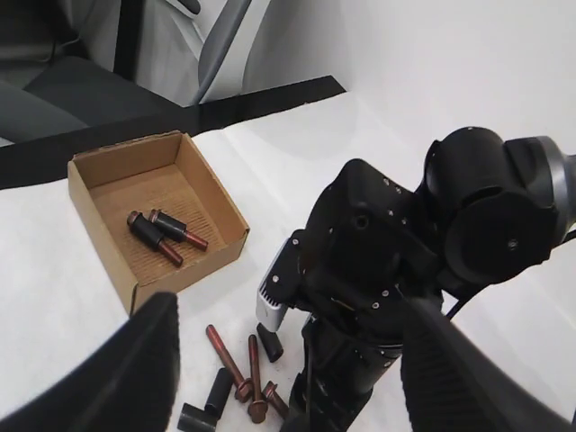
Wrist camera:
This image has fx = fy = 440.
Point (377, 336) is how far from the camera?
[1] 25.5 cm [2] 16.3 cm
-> 1
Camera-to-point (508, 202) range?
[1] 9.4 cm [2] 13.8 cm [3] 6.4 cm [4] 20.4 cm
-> 4
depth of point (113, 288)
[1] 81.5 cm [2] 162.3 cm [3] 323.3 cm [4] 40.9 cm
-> 4
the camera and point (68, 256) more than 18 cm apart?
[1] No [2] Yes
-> 2
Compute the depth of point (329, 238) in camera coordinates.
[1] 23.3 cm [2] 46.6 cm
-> 1
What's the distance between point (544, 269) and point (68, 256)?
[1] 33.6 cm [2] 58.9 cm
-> 2
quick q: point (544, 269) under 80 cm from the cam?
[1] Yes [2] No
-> 1
